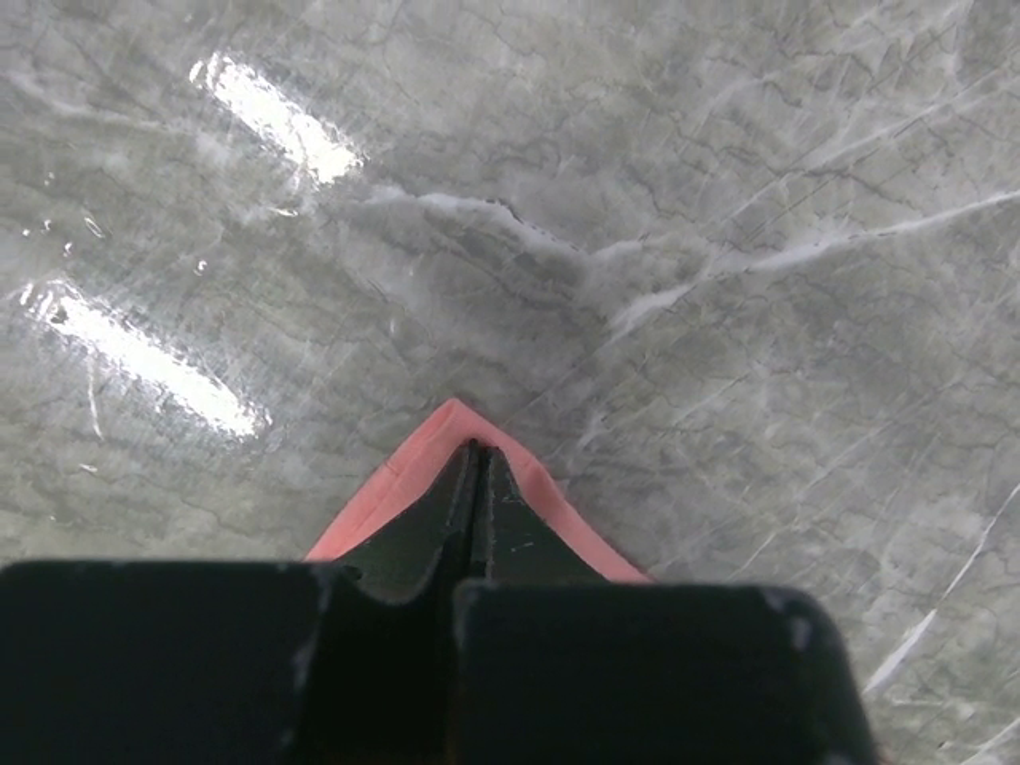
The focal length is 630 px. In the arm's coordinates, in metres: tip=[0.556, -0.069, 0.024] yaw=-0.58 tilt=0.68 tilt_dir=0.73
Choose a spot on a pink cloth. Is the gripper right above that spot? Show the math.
Pink cloth: at (405, 477)
Spot straight below the gripper: (479, 452)
Offset right in the image ≈ -0.018 m
Offset up in the image ≈ -0.006 m
Image right, in the arm's axes = (cos(yaw), sin(yaw)) = (cos(-0.58), sin(-0.58)) = (0.836, -0.548)
Image up, in the arm's axes = (-sin(yaw), cos(yaw)) = (0.548, 0.836)
Move = offset right × image right + offset up × image up = -0.018 × (0.836, -0.548) + (-0.006) × (0.548, 0.836) = (-0.018, 0.005) m
Goal = tip + move = (0.556, -0.069) + (-0.018, 0.005) = (0.538, -0.064) m
Distance to move = √((-0.018)² + 0.005²) = 0.019 m
Lined up (within 0.02 m)? 0.019 < 0.02, so yes
